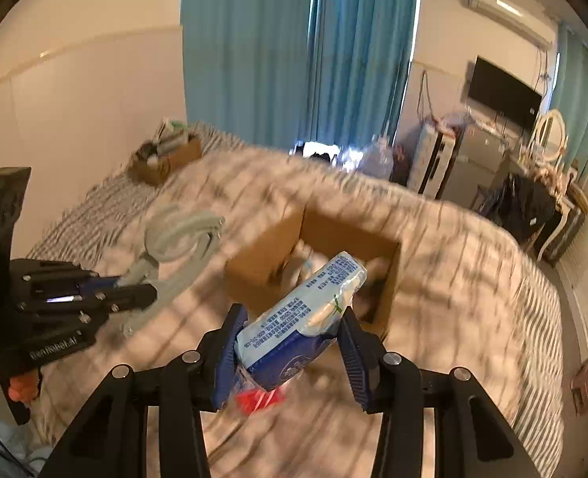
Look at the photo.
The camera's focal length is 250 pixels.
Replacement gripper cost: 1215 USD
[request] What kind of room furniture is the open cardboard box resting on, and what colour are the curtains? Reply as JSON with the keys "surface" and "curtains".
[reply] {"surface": "bed", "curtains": "teal"}
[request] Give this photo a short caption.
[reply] Robot gripper lifting a packet above a bed
[request] Find the distance between the spot at pixel (371, 447) and the camera. [centimeters]
[reply] 15.6 centimeters
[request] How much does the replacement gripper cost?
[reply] The replacement gripper costs 1215 USD.
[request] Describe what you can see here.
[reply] Black gripper fingers hold a blue and white packet over a bed with an open cardboard box on it, while another robot arm reaches in from the left and teal curtains and a dark screen are in the background.
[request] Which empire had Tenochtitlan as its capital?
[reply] The Aztec Empire
[request] Would you say the spot at pixel (404, 71) sits under 350 centimeters away from the camera?
[reply] Yes
[request] Given the box @ (264, 259) and the spot at pixel (411, 358), return the one closer to the camera.
[reply] The spot at pixel (411, 358)
[request] Guess how far the spot at pixel (251, 339) is from the lens. [centimeters]
[reply] 9.5 centimeters
